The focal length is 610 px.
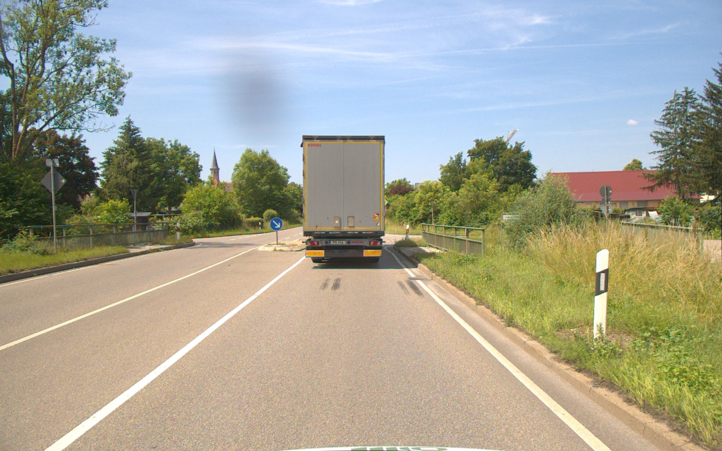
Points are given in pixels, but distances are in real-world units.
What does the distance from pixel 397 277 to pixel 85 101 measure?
28109mm

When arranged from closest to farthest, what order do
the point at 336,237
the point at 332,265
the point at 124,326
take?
the point at 124,326
the point at 332,265
the point at 336,237

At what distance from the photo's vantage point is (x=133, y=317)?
31.5ft

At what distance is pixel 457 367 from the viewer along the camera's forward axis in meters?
6.52

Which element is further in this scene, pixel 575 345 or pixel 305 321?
pixel 305 321

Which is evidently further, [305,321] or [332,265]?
[332,265]

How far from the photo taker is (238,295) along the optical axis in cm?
1220

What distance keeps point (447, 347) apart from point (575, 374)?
1.88 m

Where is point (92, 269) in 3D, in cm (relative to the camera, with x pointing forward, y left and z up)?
(1806, 815, -134)

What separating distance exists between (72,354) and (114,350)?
46 cm

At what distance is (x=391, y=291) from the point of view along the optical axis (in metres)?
13.3

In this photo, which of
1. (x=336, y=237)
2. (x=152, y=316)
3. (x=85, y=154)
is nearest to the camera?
(x=152, y=316)

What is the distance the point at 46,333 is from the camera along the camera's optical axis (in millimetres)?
8093

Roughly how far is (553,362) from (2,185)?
2218 centimetres

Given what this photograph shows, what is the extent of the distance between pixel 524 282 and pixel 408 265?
872 centimetres

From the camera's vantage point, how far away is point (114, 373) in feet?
20.0

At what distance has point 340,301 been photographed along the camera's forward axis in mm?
11587

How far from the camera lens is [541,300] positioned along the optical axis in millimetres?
9345

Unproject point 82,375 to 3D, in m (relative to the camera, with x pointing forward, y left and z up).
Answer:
(6.02, 2.82, -1.45)

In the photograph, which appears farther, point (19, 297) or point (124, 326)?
point (19, 297)

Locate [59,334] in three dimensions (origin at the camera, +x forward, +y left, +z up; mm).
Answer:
(8092, 4088, -1434)

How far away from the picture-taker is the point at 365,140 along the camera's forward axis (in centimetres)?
1833

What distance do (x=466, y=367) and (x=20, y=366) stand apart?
185 inches
